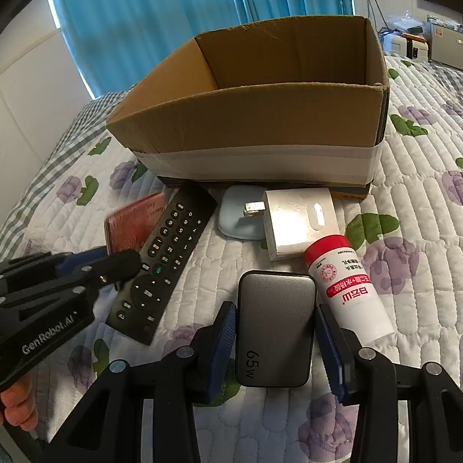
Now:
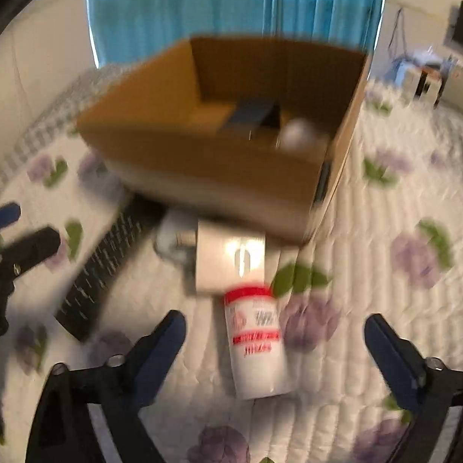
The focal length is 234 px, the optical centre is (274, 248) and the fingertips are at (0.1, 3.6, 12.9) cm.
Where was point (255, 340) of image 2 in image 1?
[350, 286]
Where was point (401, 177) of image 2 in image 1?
[429, 124]
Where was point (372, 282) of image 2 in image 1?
[435, 217]
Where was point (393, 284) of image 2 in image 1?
[454, 214]
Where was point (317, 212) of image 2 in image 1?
[375, 158]
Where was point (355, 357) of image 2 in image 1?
[441, 287]
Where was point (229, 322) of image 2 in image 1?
[317, 277]
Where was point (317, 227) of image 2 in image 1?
[373, 177]
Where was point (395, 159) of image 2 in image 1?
[418, 111]
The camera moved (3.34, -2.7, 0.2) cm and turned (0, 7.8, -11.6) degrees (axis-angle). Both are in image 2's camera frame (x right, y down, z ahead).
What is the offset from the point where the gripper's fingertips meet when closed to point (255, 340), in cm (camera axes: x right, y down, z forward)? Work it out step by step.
Match in image 1: (350, 286)
Lens distortion: small
With the camera's turn undone = (350, 286) rotated by (0, -7.8, 11.6) degrees = (308, 296)
Parallax in x = 308 - 255 = 53 px
Pixels from centre = 308 - 274 = 34 px
Depth = (focal length * move right - pixels from centre * move ahead) / parallax = (234 * 3.34 - 34 * 0.2) / 53 = (781.56 - 6.8) / 53 = 774.76 / 53 = 14.6 cm
Right of the camera: about -1.3 cm
Down from the camera: about 6.1 cm
Offset = (right, down, depth) - fingertips = (-1.3, 6.1, 14.6) - (0.1, 3.6, 12.9) = (-1.4, 2.5, 1.7) cm
Between the fingers? no
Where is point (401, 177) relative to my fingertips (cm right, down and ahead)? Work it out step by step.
Match in image 1: (429, 124)
Lens distortion: too large to triangulate
Estimated depth: about 21.1 cm
Right of the camera: about 13.3 cm
Down from the camera: about -7.5 cm
Offset = (right, down, depth) - fingertips = (13.3, -7.5, 21.1) - (0.1, 3.6, 12.9) = (13.2, -11.1, 8.2) cm
Between the fingers? no
